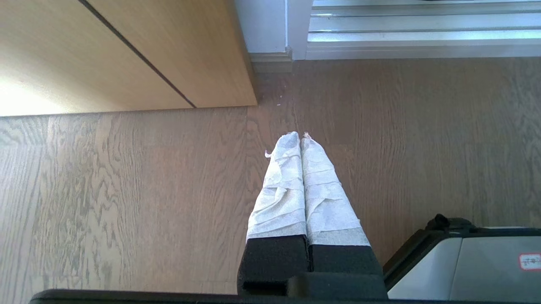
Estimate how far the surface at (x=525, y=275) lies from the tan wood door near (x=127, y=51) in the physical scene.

66.5 cm

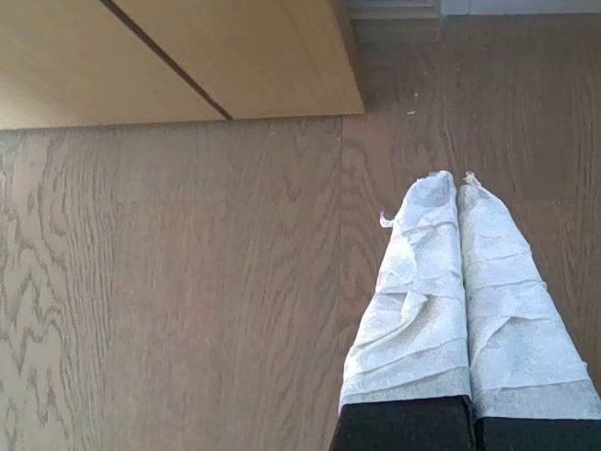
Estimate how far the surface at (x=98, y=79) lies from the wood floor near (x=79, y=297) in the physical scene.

27.1 cm

